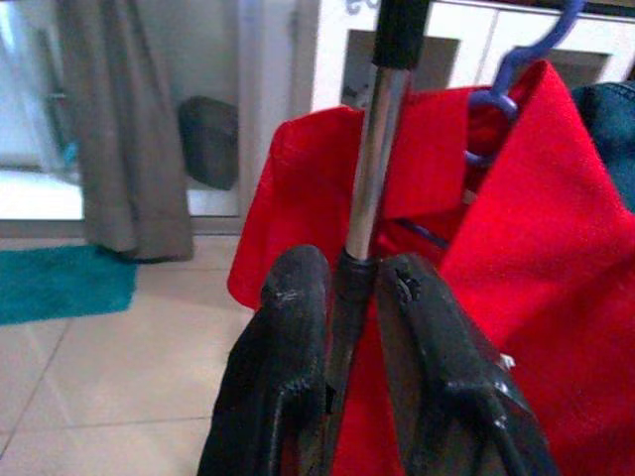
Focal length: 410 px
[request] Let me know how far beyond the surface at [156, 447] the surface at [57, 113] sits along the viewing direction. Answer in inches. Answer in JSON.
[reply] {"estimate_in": 11.6}
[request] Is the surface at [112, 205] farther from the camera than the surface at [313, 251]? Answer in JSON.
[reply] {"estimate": true}
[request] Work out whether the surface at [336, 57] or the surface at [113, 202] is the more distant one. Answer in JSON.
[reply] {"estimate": "surface at [113, 202]"}
